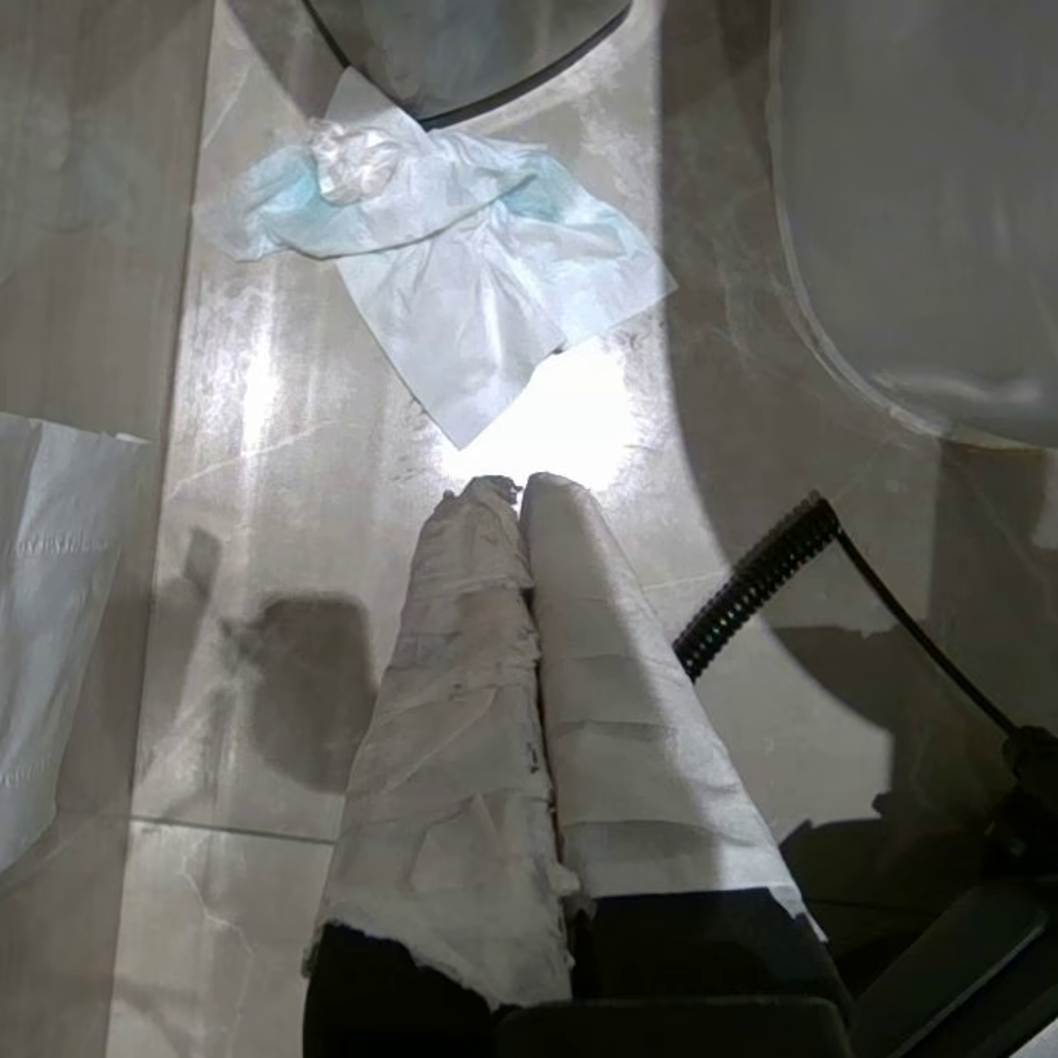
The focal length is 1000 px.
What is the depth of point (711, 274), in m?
0.590
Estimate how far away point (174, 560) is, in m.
0.594
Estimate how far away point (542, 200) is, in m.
0.580
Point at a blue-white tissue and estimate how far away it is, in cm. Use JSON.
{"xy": [497, 266], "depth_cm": 57.9}
